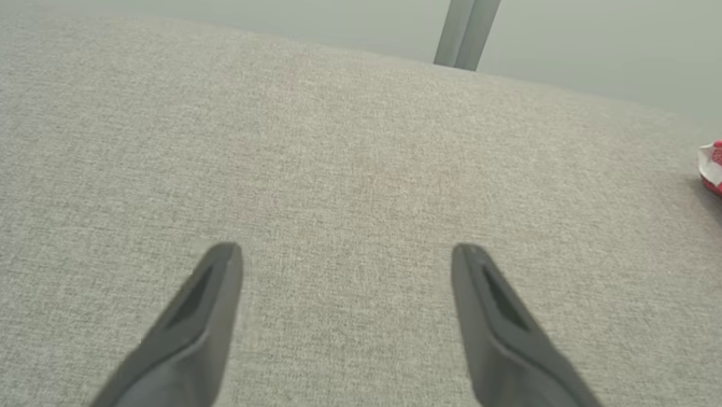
Of the point at (236, 113) and the point at (413, 394), which sits deeper in the scene?
1. the point at (236, 113)
2. the point at (413, 394)
1. the point at (236, 113)

Nearer to camera: the point at (433, 359), or the point at (427, 116)?
1. the point at (433, 359)
2. the point at (427, 116)
1. the point at (433, 359)

How far away does the point at (240, 88) sit from the point where this was shot?
1. 14.3 centimeters
2. 33.9 centimeters
3. 9.3 centimeters
4. 22.0 centimeters
2. 33.9 centimeters

Tell me how far into the scene the point at (335, 169) sits, measured from the camera.
1. 28.4 centimeters
2. 40.4 centimeters
1. 28.4 centimeters

How far back from the lens is the point at (690, 113)?
1. 51.5 centimeters
2. 19.4 centimeters
3. 83.8 centimeters
4. 31.6 centimeters
3. 83.8 centimeters

